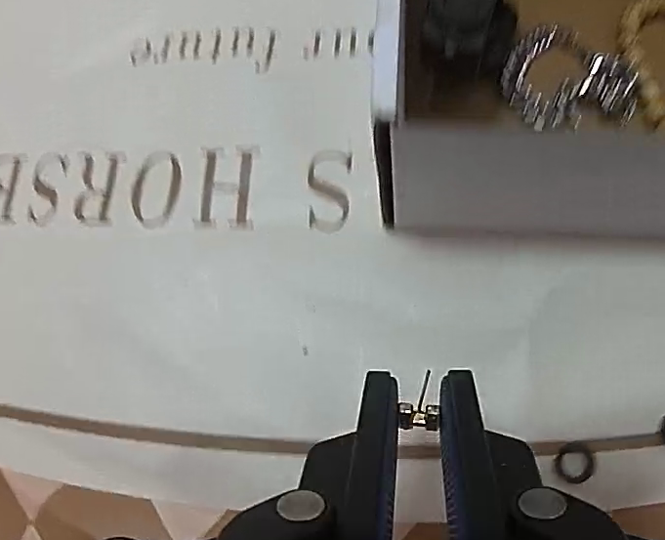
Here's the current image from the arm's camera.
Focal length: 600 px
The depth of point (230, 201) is 8.2 inches.
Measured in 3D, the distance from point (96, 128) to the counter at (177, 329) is 3.6 inches.
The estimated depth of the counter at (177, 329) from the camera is 7.7 inches.
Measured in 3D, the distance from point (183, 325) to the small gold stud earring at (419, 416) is 3.8 inches.
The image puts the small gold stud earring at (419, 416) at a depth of 5.1 inches.
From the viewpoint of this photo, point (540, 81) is 8.2 inches away.
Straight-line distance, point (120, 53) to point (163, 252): 3.7 inches.
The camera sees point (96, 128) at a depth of 8.8 inches.
